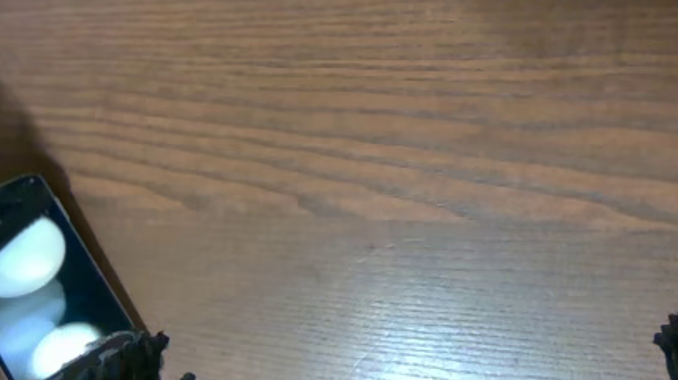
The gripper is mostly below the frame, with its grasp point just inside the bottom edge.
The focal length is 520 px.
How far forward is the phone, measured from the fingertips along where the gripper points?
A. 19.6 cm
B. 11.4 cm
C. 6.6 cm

A

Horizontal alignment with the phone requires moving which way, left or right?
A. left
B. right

A

